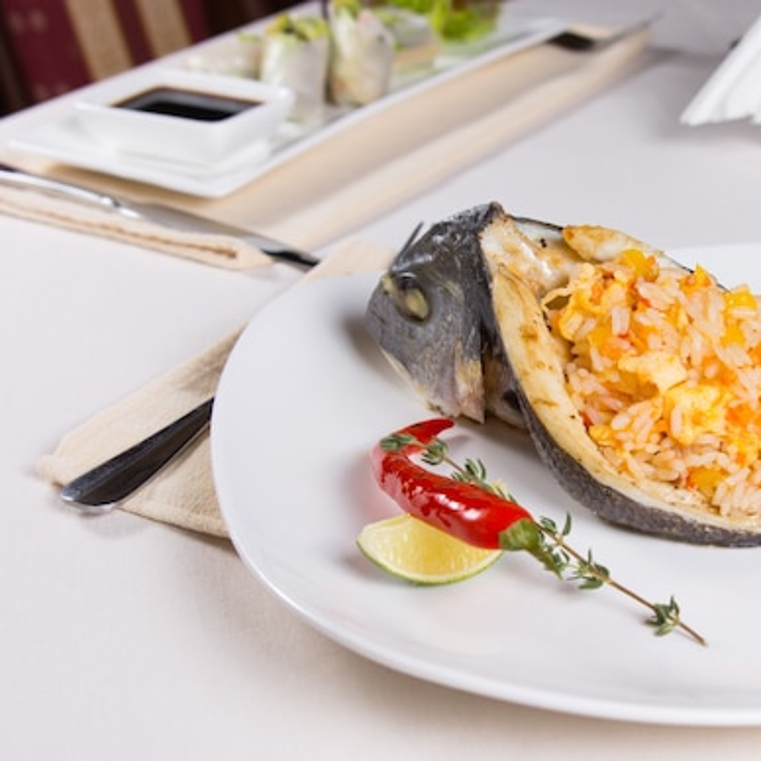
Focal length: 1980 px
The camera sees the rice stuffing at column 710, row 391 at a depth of 22 inches.
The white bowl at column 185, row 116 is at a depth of 32 inches.
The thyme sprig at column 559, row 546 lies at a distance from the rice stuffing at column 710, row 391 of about 3 inches.
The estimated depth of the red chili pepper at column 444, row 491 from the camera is 21 inches.
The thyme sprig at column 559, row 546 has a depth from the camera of 20 inches.
